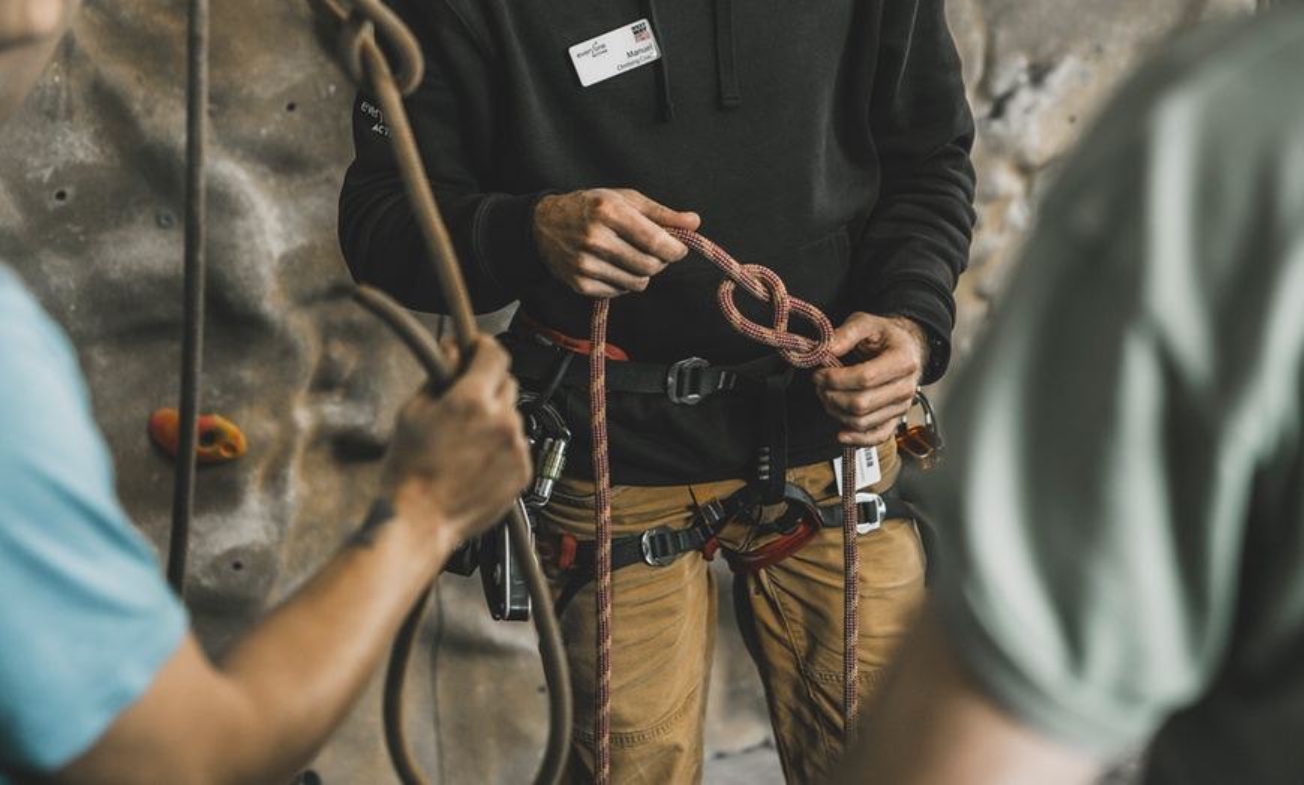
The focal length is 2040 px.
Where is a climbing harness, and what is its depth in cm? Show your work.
Pixel: (709, 534)
Edges: (544, 564), (907, 504)
Size in the image = √((907 − 544)² + (564 − 504)²) = 368 px
Real size ≈ 35.6 cm
Distance = focal length × real size / size in the image = 2040 × 35.6 / 368 = 197.3 cm
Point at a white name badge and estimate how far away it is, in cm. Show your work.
Pixel: (615, 53)
Edges: (576, 68), (655, 36)
Size in the image = √((655 − 576)² + (68 − 36)²) = 85 px
Real size ≈ 7.9 cm
Distance = focal length × real size / size in the image = 2040 × 7.9 / 85 = 189.6 cm
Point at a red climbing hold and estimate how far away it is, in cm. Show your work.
Pixel: (209, 436)
Edges: (150, 424), (248, 447)
Size in the image = √((248 − 150)² + (447 − 424)²) = 101 px
Real size ≈ 11.8 cm
Distance = focal length × real size / size in the image = 2040 × 11.8 / 101 = 238.3 cm
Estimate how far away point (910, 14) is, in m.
1.97
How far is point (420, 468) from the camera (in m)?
1.36
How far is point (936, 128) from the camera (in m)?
2.04
